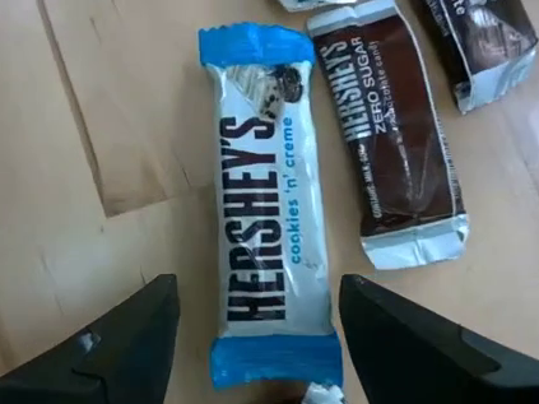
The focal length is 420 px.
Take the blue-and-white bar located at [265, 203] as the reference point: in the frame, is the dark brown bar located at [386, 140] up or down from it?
up
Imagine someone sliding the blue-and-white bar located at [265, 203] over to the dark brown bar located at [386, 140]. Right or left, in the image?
right
